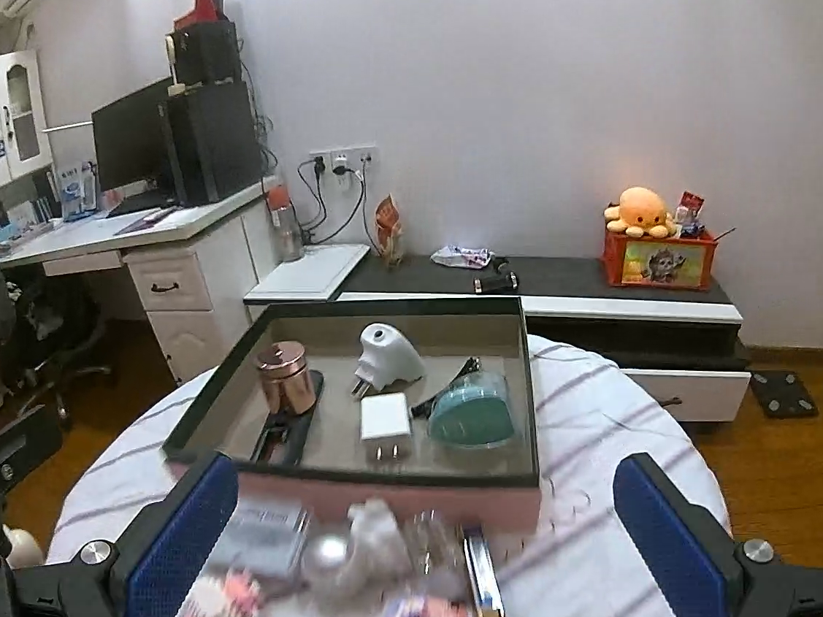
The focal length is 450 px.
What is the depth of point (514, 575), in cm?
25.6
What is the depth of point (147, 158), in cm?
138.9
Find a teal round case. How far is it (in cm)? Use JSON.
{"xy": [474, 410], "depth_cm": 34.1}
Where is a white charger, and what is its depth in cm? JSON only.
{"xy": [386, 423], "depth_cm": 35.9}
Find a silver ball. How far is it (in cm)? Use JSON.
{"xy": [329, 556], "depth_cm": 24.7}
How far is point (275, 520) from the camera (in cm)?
27.4
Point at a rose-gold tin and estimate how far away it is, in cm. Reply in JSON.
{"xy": [285, 377], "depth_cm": 37.5}
